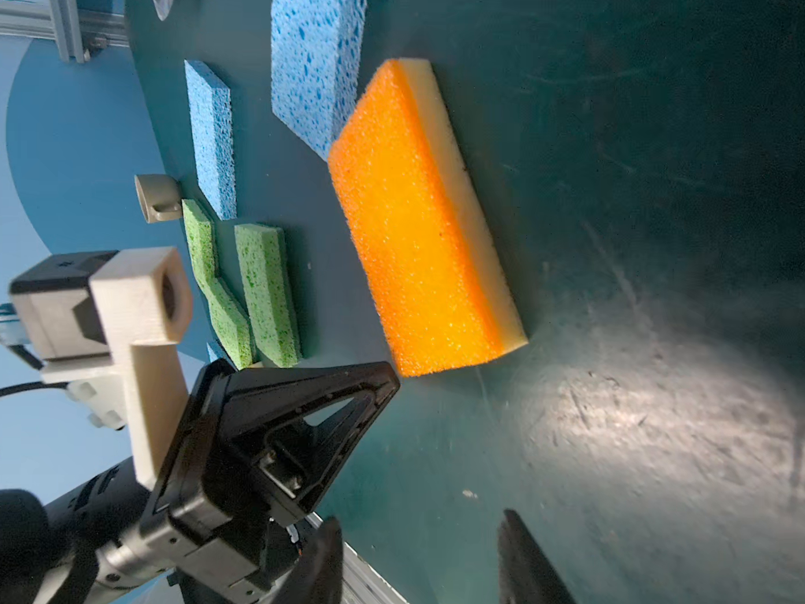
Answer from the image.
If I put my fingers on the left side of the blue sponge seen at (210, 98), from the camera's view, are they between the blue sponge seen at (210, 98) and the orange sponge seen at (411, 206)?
no
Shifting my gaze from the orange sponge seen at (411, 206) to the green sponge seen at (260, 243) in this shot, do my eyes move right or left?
left
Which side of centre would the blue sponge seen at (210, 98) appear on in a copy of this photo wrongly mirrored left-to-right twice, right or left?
left
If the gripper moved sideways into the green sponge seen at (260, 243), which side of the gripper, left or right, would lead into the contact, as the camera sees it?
left
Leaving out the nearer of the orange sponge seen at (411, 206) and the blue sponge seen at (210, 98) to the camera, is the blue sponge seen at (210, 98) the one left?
yes
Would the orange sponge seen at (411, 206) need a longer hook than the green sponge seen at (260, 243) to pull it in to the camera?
no
